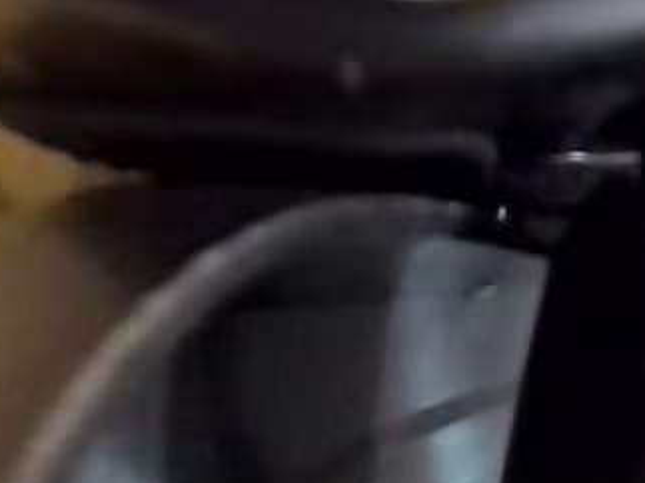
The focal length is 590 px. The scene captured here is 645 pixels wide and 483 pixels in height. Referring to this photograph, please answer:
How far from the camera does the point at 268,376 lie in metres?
0.067

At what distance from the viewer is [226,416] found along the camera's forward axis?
6.4 centimetres

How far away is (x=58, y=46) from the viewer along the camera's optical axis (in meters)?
0.054

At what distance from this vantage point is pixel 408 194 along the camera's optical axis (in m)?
0.066

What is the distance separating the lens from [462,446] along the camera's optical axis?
3.16 inches

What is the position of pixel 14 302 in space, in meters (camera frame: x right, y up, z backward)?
(-0.031, -0.007, -0.066)

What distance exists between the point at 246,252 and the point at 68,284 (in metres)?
0.018

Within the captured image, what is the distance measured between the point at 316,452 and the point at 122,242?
0.032 m

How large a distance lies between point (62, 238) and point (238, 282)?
22 millimetres

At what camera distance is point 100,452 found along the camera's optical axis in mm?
57

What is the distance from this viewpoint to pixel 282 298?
6.6 centimetres

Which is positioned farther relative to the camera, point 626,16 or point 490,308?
point 490,308

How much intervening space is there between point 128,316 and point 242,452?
0.067 ft

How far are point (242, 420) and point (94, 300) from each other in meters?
0.019

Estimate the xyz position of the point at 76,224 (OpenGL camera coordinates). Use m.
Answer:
(-0.027, 0.001, -0.071)

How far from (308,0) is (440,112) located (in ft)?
0.044

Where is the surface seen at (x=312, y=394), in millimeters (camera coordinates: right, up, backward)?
(-1, -18, -70)

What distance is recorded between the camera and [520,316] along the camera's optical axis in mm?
79

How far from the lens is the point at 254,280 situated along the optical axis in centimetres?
6.3

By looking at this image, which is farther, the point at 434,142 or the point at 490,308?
the point at 490,308

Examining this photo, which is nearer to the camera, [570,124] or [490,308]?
[570,124]
